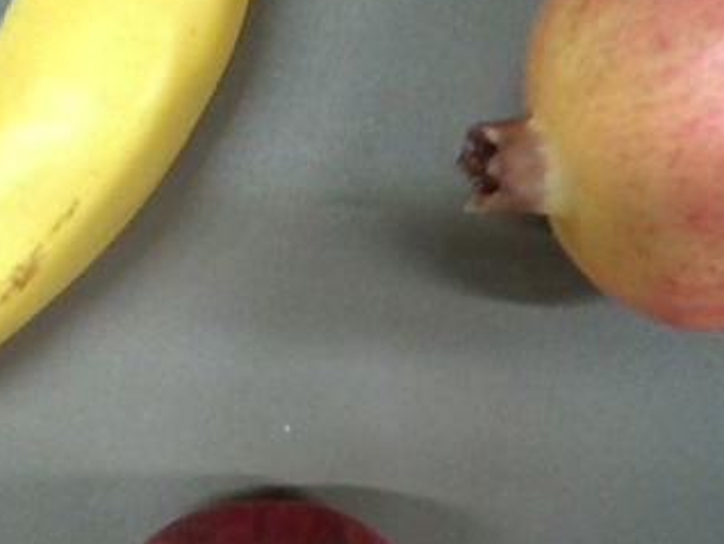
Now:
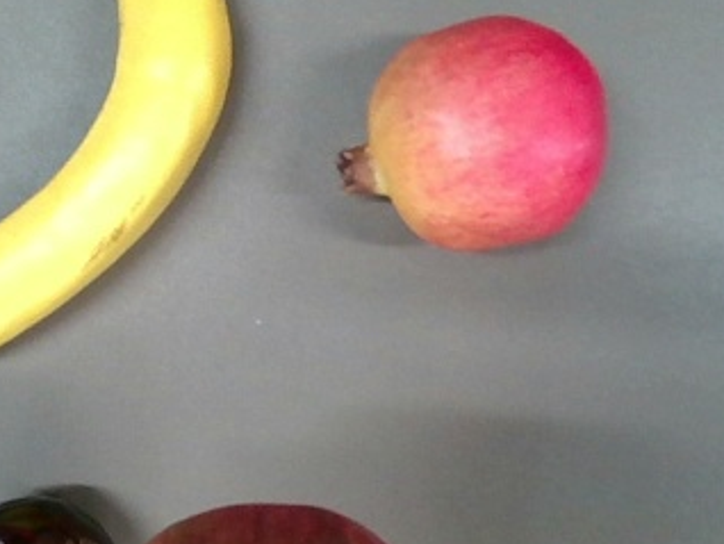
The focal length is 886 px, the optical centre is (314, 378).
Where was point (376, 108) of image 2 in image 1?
[568, 34]
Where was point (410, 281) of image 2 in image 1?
[558, 365]
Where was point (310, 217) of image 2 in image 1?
[387, 247]
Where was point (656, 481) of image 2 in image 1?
out of view
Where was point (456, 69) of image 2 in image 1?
out of view
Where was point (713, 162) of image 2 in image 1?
out of view
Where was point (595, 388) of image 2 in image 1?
out of view
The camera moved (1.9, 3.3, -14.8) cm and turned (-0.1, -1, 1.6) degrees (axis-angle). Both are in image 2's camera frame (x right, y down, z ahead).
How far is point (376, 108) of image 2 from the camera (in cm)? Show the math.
In image 1: (568, 34)
Lens distortion: small
With the camera's turn undone = (568, 34) rotated by (0.1, 1, -1.6) degrees = (575, 23)
Parallax in x = 575 - 376 = 199 px
Pixels from centre = 575 - 314 = 261 px
Depth = (focal length × move right - pixels from centre × move ahead) / parallax = (886 × 1.9 - 261 × (-14.8)) / 199 = (1683.4 - (-3862.8)) / 199 = 5546.2 / 199 = 27.9 cm
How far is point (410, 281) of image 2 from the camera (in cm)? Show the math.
In image 1: (558, 365)
Lens distortion: small
With the camera's turn undone = (558, 365) rotated by (0.1, 1, -1.6) degrees = (574, 356)
Parallax in x = 574 - 410 = 164 px
Pixels from centre = 574 - 314 = 260 px
Depth = (focal length × move right - pixels from centre × move ahead) / parallax = (886 × 1.9 - 260 × (-14.8)) / 164 = (1683.4 - (-3848)) / 164 = 5531.4 / 164 = 33.7 cm
